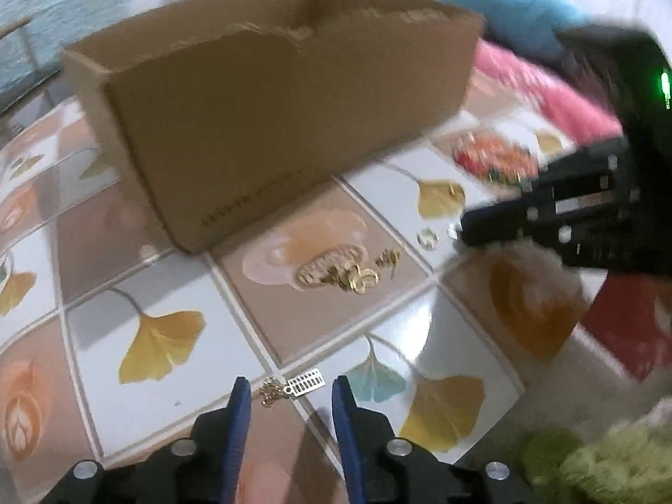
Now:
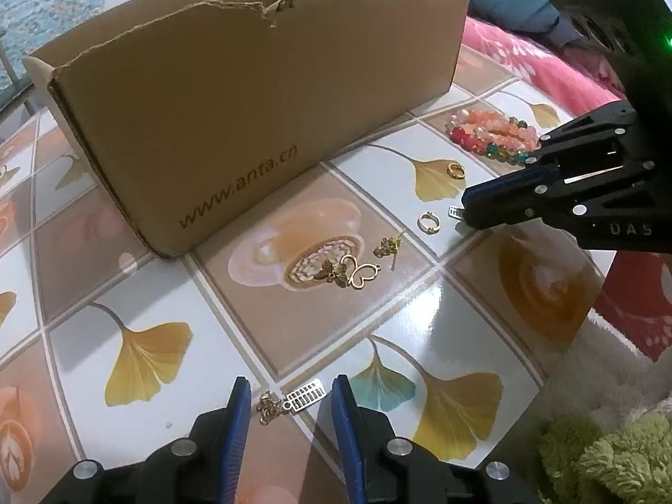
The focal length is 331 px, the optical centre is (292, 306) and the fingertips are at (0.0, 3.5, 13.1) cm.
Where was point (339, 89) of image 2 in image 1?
[356, 110]
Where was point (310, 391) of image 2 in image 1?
[310, 379]
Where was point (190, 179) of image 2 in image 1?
[216, 183]
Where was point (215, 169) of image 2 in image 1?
[239, 176]
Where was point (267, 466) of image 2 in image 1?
[265, 445]
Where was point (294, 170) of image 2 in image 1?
[309, 182]
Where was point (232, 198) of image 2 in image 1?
[251, 203]
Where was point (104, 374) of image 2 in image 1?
[119, 353]
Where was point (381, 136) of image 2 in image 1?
[392, 155]
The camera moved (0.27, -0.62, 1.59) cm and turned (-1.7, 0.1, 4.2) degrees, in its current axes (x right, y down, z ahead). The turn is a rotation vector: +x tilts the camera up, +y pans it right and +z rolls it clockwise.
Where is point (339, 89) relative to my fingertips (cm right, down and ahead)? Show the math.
Same point in image 1: (356, 110)
Lens distortion: too large to triangulate
Estimated depth ≈ 15.1 cm
Right of the camera ≈ 2.6 cm
Down from the camera ≈ -11.8 cm
From the fingertips = (right, down, depth) - fingertips = (2.6, -11.8, 15.1) - (0.0, 3.5, 13.1) = (2.6, -15.3, 2.0) cm
Would closing now pinch that exact spot? no
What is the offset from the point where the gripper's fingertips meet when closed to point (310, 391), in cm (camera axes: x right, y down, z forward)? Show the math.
Same point in image 1: (310, 379)
Lens distortion: small
With the camera's turn undone = (310, 379) rotated by (1.7, -0.1, -4.2) degrees = (314, 367)
Shift in y = 367 - 391 = -24 px
Pixels from centre = 367 - 306 = 61 px
Depth = (focal length · move down - pixels from centre · move ahead) / shift = (331 · (-0.62) - 61 · 1.59) / (-24) = (-205.22 - 96.99) / (-24) = -302.21 / (-24) = 12.6 cm
Right of the camera = (x - centre x) · depth / focal length = (310 - 292) · 12.6 / 331 = 0.7 cm
Down from the camera = (y - centre y) · depth / focal length = (391 - 306) · 12.6 / 331 = 3.2 cm
From the fingertips = (right, down, depth) - fingertips = (0.7, 3.2, 12.6) - (0.0, 3.5, 13.1) = (0.7, -0.3, -0.5) cm
Would closing now pinch that exact spot? yes
